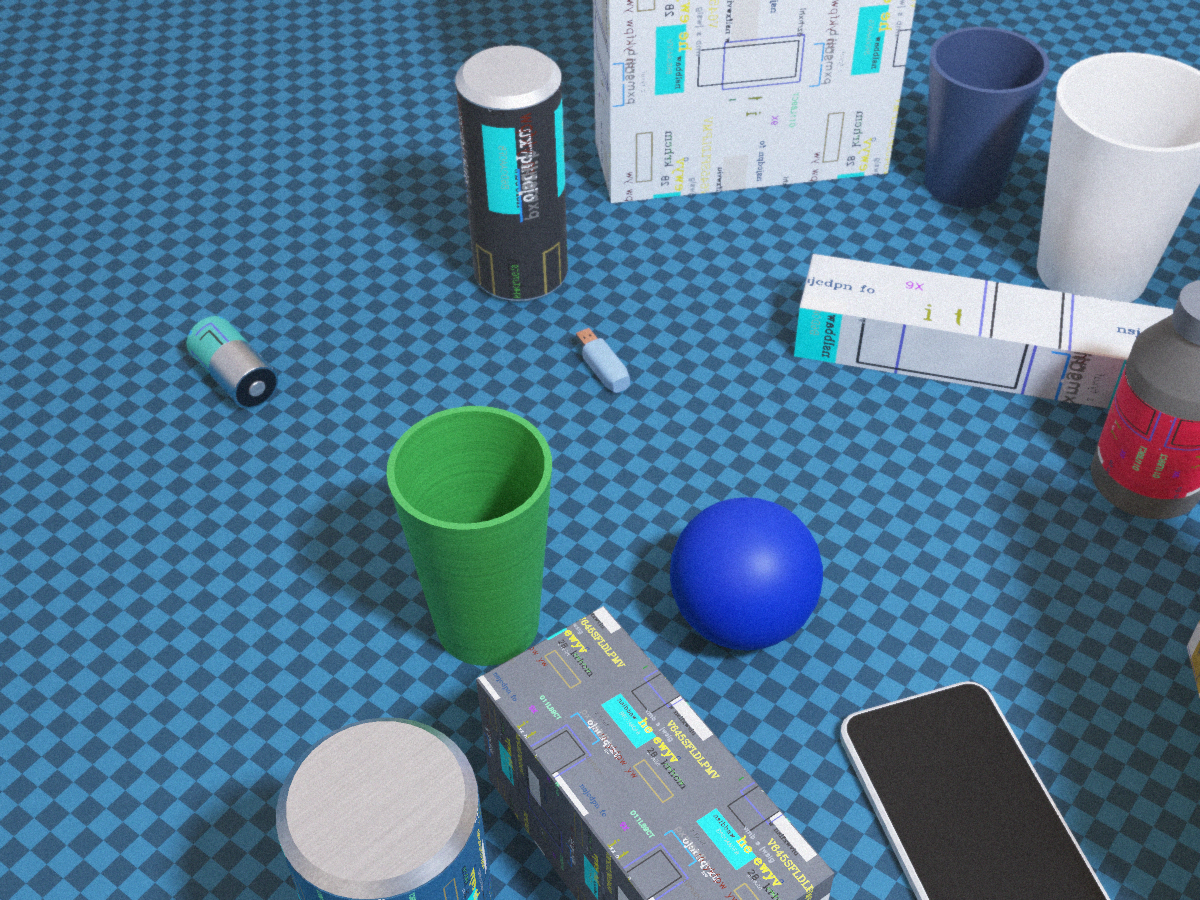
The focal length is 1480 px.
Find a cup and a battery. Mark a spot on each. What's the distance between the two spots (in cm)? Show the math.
Cup: at (979, 117), depth ≈ 82.0 cm
Battery: at (232, 362), depth ≈ 75.9 cm
Offset across the image ≈ 42.2 cm
Depth offset = 82.0 - 75.9 = 6.1 cm
Distance = √(offset across the image² + depth offset²) = √(42.2² + 6.1²) = 42.6 cm
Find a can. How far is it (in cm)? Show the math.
Location: (514, 170)
Edge pixels: (505, 46), (522, 300)
Size in pixels = √((522 - 505)² + (300 - 46)²) = 255 px
Actual size ≈ 13.8 cm
Depth = focal length · actual size / size in pixels = 1480 · 13.8 / 255 = 80.1 cm
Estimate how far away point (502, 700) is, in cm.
55.9
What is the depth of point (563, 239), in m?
0.809
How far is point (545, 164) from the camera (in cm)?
75.9
